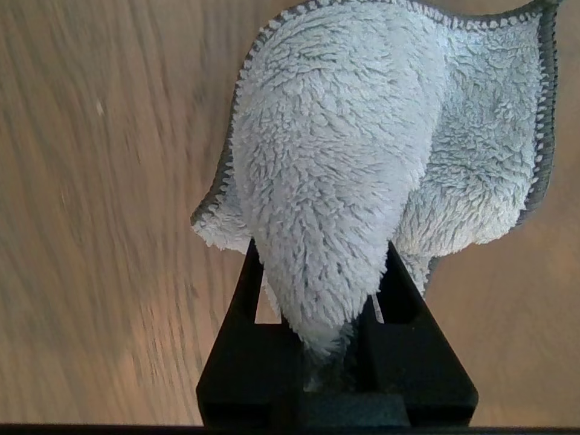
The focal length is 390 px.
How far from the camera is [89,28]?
5.24 inches

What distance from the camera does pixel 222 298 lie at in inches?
7.58

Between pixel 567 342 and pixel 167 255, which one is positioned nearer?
pixel 167 255

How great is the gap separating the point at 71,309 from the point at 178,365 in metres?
0.06

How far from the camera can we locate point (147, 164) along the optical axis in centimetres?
15.8

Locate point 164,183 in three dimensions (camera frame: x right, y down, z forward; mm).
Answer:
(-52, -14, 162)

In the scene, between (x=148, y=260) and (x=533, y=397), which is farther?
(x=533, y=397)

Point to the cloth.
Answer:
(341, 139)

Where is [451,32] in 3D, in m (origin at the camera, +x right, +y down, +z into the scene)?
(0.047, -0.054, 0.115)

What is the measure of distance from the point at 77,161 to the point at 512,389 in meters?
0.26

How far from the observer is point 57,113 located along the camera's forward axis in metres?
0.15

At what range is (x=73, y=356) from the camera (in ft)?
0.68

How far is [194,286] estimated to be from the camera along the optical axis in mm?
188

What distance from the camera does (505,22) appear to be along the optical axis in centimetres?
11.6

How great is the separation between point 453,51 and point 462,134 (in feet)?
0.08

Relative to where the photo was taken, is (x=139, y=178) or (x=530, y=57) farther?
(x=139, y=178)

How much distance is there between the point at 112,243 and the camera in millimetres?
176

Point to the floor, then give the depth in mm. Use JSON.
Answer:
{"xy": [45, 212], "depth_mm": 167}
